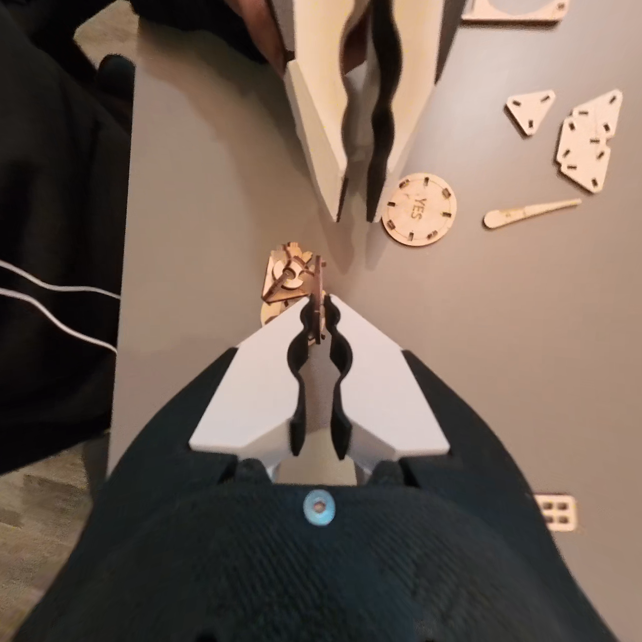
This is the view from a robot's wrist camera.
1. Quick one: depth of pixel (380, 195)? Use mm. Roughly is fine. Just the number.
134
2. The slotted disc at (418, 210) — depth? Use mm. Roughly is fine. Just the number.
199
3. Is the pointer at (528, 212) in excess of 300 millimetres from the lens? (Y/N)
N
4. In this picture, how far from the camera is pixel (116, 303)? Use mm. Roughly is fine. Just the number.
259
5. Estimate depth: pixel (494, 269). Use mm. Roughly is fine. Just the number.
195
6. Would you say pixel (584, 223) or pixel (11, 497) is farther from the camera?
pixel (11, 497)
7. Say the depth of pixel (163, 543). Use mm. Roughly is fine. Just the number.
45
8. what is distance of pixel (132, 18) to the camera
Use mm. Roughly is fine. Just the number.
1071
